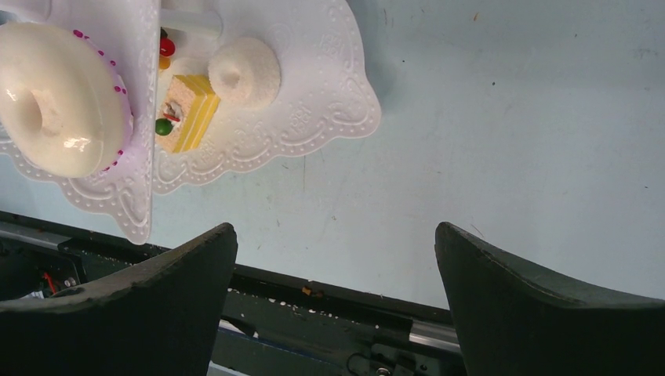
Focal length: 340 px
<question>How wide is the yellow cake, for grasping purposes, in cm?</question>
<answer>4.0</answer>
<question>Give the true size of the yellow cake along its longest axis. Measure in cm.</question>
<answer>7.2</answer>
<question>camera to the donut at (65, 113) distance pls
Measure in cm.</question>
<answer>13.7</answer>
